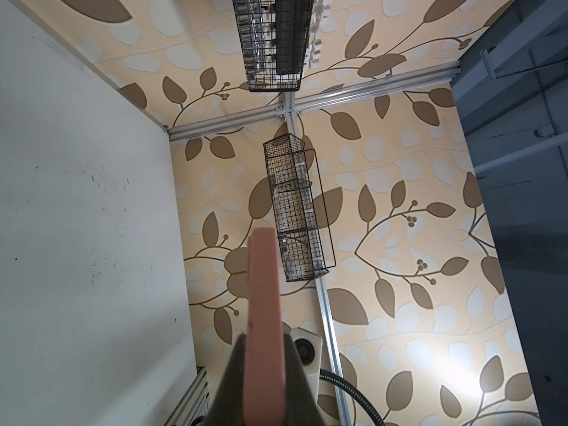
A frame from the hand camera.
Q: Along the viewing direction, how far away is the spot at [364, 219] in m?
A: 0.777 metres
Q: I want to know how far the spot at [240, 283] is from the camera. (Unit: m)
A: 0.773 metres
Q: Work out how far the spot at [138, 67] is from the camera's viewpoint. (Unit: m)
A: 0.519 metres
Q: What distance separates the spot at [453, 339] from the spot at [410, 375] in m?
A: 0.159 metres
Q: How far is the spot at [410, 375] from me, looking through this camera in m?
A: 0.731 metres
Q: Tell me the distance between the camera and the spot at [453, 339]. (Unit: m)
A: 0.740 metres
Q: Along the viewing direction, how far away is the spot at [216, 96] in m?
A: 0.682 metres
